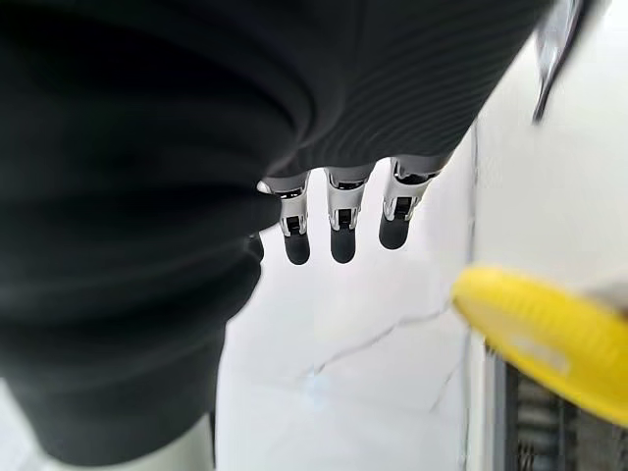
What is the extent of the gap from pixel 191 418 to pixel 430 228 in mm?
593

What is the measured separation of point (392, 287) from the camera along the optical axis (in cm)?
59.6

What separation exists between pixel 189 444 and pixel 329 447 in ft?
1.945

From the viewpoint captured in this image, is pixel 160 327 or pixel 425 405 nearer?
pixel 160 327

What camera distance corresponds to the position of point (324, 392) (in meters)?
0.594

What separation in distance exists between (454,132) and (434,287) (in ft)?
1.767

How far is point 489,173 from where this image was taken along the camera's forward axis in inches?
23.08

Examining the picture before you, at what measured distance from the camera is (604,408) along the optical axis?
236mm

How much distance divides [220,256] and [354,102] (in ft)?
0.157

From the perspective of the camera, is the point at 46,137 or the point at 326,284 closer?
the point at 46,137

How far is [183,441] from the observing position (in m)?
0.080

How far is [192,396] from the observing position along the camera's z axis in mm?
78

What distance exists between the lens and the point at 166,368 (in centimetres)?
7.0

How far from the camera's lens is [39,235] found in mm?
50

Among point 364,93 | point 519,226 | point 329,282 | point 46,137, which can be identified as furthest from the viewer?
point 329,282

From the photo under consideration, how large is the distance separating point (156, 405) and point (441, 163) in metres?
0.114

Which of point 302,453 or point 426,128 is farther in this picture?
point 302,453

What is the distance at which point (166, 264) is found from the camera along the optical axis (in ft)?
0.199

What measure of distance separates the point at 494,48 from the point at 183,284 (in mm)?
82

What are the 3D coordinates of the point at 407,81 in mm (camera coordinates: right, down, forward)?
(24, -38, 70)

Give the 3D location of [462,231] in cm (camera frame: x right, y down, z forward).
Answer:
(30.5, -3.8, 58.2)

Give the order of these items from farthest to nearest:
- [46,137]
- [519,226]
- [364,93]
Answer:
[519,226] → [364,93] → [46,137]

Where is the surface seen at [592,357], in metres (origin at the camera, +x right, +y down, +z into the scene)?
(0.190, 0.069, 0.200)
